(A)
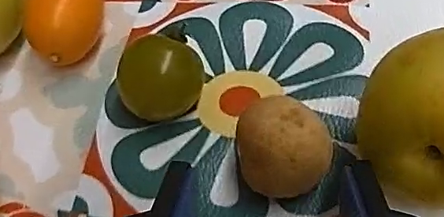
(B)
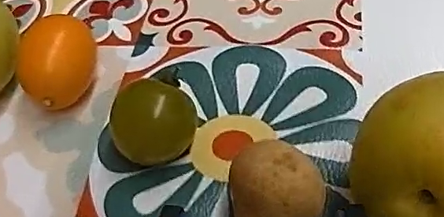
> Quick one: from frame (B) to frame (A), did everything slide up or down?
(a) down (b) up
b
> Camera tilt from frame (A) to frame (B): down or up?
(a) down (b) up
b
